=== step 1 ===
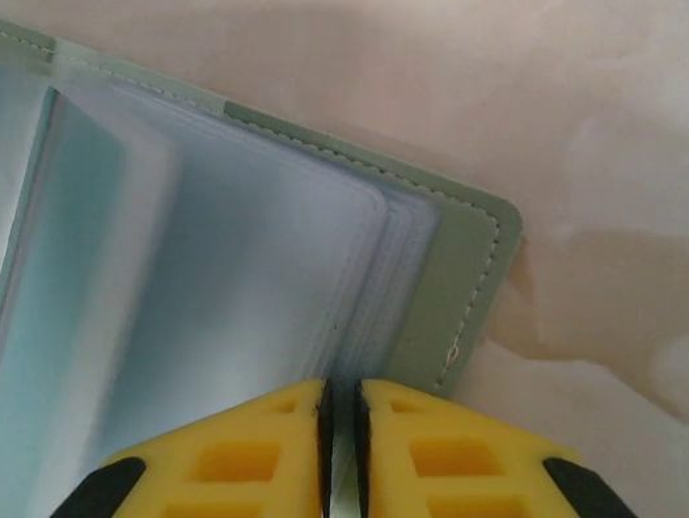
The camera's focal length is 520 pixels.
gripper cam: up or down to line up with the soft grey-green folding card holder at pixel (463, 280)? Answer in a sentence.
Seen from the hand camera, aiming at the soft grey-green folding card holder at pixel (463, 280) calls for a shift up.
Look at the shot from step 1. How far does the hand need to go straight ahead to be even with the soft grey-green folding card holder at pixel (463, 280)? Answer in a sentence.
The fingertips would come level with the soft grey-green folding card holder at pixel (463, 280) after a forward move of 0.6 cm.
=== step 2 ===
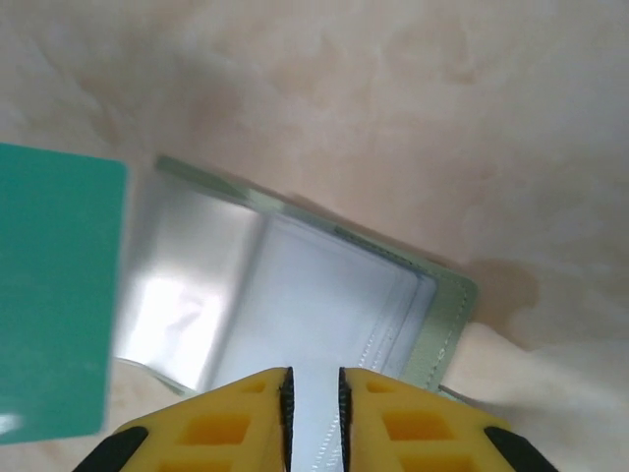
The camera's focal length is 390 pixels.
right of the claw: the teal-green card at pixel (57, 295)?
No
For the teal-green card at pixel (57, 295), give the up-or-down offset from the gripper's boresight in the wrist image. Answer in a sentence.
In the wrist view, the vertical jog that puts the tool tip in line with the teal-green card at pixel (57, 295) is 1.1 cm up.
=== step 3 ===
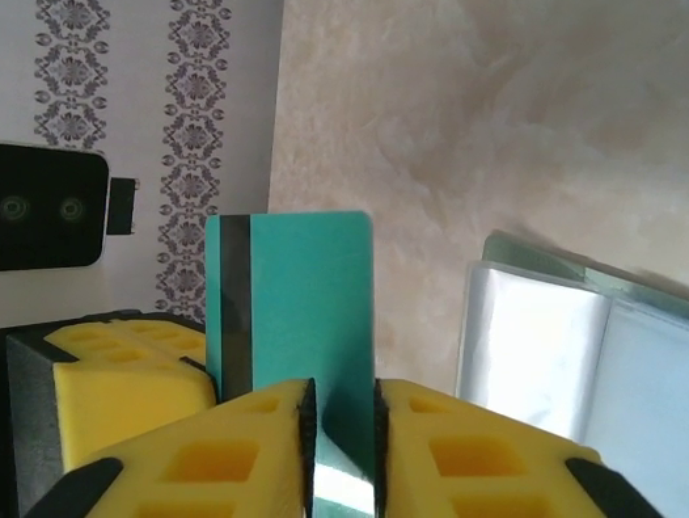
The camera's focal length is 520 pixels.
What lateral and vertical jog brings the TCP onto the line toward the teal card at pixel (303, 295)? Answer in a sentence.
Pointing the fingers straight at the teal card at pixel (303, 295) calls for a shift of 0.8 cm left and 1.3 cm up.
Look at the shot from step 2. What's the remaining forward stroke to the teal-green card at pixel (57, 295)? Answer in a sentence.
Along the gripper's pointing direction, the teal-green card at pixel (57, 295) lies ahead of the fingertips by 2.3 cm.
